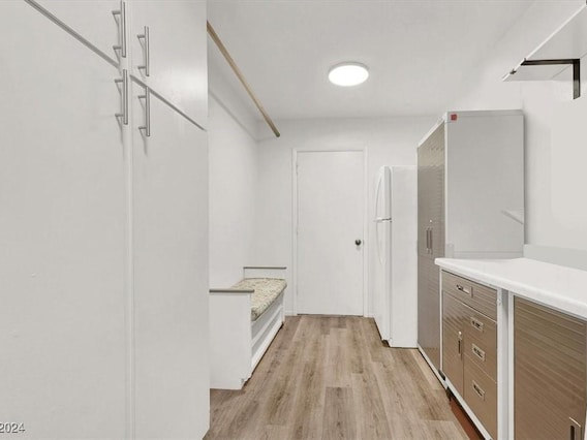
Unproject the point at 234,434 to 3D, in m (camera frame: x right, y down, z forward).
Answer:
(-0.32, 1.16, 1.93)

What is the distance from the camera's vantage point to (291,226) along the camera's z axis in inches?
185

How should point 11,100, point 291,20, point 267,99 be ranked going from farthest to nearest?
point 267,99
point 291,20
point 11,100

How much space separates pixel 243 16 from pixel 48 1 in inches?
69.1

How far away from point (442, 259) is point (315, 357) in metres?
1.44

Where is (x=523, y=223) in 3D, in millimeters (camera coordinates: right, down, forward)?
(1503, 24, 2309)

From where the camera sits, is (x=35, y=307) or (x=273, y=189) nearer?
(x=35, y=307)

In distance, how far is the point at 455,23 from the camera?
242 centimetres

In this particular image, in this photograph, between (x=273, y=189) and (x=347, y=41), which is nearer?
(x=347, y=41)

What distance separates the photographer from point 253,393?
2.42m

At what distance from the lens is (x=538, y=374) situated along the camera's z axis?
4.23ft

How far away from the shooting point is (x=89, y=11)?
3.12 feet

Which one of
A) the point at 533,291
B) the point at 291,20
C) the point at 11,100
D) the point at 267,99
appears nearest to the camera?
the point at 11,100

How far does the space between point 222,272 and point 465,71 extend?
2868 mm

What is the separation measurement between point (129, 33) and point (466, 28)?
232cm

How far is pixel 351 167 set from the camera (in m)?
4.60

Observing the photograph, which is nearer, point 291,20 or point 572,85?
point 572,85

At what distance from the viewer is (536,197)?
219 centimetres

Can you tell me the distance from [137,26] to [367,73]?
2.45m

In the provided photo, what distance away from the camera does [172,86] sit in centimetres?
144

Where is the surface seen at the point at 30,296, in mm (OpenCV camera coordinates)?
(-564, 165, 767)

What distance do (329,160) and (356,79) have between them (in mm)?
1497

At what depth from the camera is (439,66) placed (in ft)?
10.2
